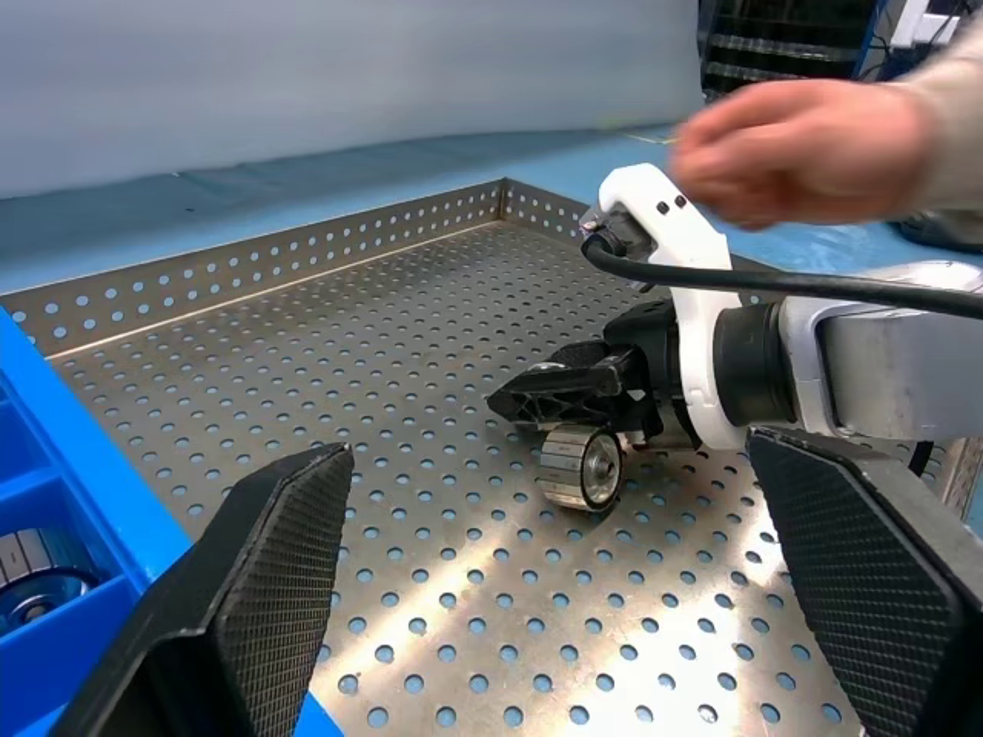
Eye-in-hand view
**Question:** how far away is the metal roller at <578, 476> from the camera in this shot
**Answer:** 26.1 cm.

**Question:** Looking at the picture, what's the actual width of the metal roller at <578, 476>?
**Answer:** 4.0 cm.

